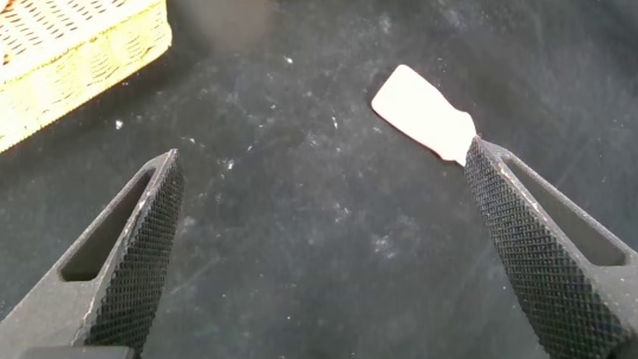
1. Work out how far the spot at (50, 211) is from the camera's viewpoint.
25.1 cm
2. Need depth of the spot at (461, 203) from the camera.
35.5 cm
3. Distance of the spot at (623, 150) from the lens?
44.2 cm
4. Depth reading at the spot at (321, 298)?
28.9 cm
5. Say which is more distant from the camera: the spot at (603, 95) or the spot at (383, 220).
The spot at (603, 95)
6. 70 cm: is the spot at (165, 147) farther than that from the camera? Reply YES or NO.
NO
